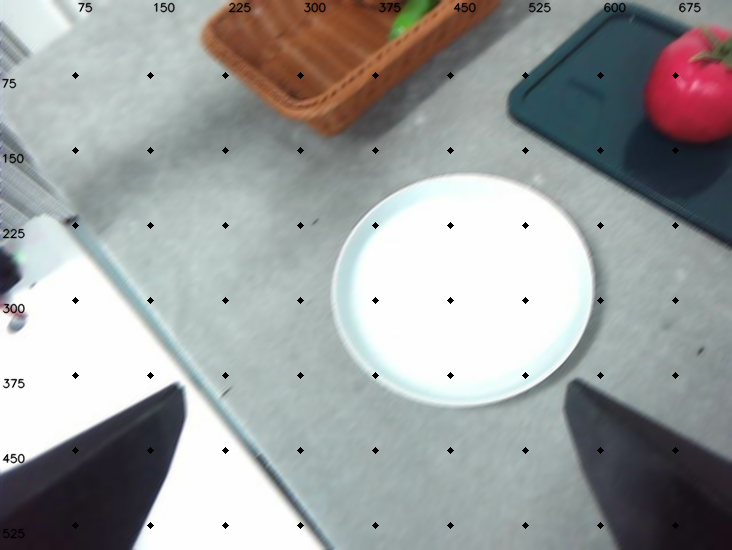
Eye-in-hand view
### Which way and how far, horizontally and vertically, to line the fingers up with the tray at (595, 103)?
right: 0.185m and up: 0.047m

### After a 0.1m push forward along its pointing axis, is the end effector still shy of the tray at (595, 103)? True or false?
true

